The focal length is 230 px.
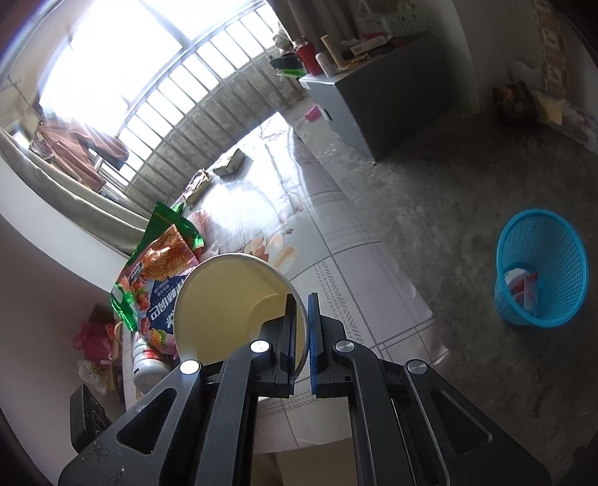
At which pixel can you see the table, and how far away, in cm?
(336, 246), 22.5 cm

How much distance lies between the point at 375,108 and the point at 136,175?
7.258ft

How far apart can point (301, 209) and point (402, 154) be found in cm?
78.8

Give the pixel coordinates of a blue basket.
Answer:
(538, 269)

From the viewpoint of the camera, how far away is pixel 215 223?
391 millimetres

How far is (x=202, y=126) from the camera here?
171.6cm

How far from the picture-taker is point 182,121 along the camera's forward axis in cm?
161.2

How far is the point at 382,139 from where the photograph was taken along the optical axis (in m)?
0.84

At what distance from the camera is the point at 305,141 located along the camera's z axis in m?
1.31

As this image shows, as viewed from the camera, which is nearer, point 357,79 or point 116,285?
point 116,285

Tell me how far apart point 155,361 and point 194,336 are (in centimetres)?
19.9

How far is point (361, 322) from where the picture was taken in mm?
173

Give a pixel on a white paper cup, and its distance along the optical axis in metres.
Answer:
[239, 310], 0.135 metres

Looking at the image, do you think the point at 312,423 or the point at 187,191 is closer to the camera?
the point at 312,423

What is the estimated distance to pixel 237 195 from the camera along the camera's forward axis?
15.54 inches

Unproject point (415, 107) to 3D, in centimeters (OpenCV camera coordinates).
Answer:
(47.0, -59.3, 76.9)

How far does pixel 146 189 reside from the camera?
6.270 feet

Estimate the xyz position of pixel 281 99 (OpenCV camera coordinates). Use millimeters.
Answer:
(-208, -1324, 1767)

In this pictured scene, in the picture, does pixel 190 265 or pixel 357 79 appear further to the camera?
pixel 357 79

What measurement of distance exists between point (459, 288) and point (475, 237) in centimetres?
16.7
